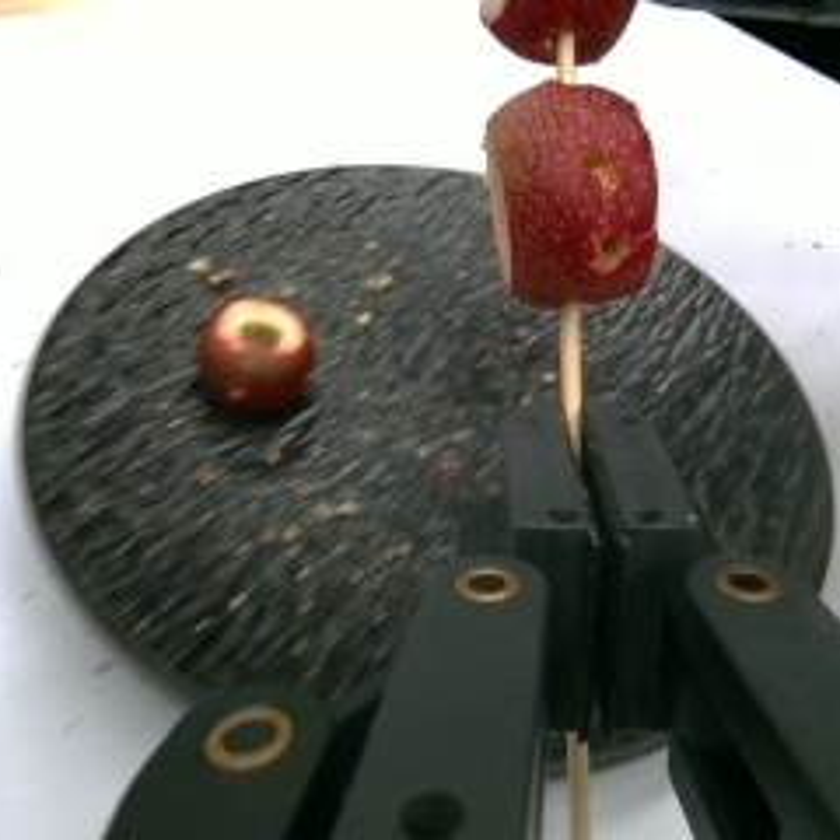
[request] width of the small loose fruit at (257, 355)?
(A) 6 cm
(B) 11 cm
(C) 3 cm
(D) 21 cm
[reply] (C) 3 cm
[request] For my depth test, please say which of the plate at (152, 579) and the small loose fruit at (257, 355) is the farther object.
(A) the plate
(B) the small loose fruit
[reply] (B) the small loose fruit
